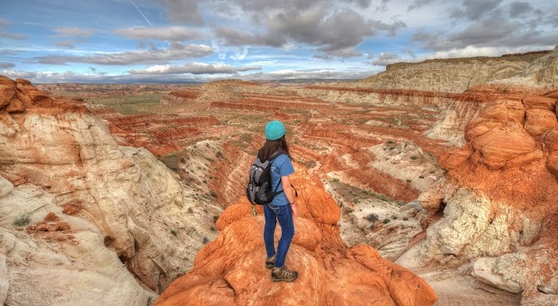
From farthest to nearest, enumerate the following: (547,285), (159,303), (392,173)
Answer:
(392,173) > (547,285) > (159,303)

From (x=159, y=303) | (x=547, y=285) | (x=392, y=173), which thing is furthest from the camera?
(x=392, y=173)

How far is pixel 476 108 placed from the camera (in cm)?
3244

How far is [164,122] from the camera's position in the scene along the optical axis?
58.5 m

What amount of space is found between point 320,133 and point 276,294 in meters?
52.4

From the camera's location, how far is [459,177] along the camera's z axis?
12.8 metres

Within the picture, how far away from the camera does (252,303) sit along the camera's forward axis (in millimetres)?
5363

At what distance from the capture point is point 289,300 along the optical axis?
5.32 m

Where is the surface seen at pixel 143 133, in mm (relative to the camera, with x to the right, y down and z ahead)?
(-20736, -2953, 41031)

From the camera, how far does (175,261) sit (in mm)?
13570

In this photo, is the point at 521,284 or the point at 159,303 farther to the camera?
the point at 521,284

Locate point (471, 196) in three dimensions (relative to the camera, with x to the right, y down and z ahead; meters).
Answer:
(8.22, 1.84, 11.47)

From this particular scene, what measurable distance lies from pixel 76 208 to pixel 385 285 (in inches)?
437

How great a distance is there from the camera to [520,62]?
251 feet

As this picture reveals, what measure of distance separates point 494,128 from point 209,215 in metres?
17.7

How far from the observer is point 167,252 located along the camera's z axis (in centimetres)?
1345

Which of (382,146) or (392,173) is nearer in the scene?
(392,173)

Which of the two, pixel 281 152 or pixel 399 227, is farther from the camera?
pixel 399 227

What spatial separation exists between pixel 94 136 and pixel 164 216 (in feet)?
21.8

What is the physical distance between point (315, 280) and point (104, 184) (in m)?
10.1

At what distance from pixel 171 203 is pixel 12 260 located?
11.4m

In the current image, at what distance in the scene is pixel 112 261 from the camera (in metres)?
8.76

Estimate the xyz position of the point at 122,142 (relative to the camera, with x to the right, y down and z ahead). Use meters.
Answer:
(-15.18, -0.99, 25.95)
